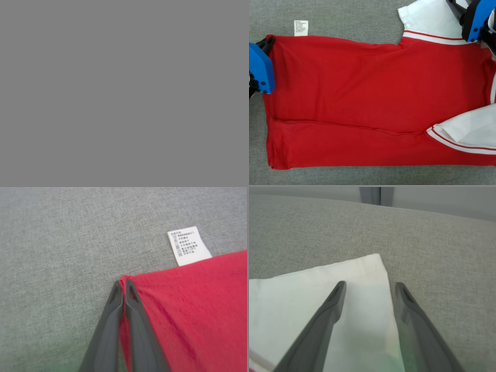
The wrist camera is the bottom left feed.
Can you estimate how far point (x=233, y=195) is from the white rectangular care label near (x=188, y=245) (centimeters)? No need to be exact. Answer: 7cm.
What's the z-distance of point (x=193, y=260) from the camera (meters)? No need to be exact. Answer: 0.09m.
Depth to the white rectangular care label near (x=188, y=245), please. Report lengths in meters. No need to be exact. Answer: 0.10m.
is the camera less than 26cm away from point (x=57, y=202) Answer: Yes.
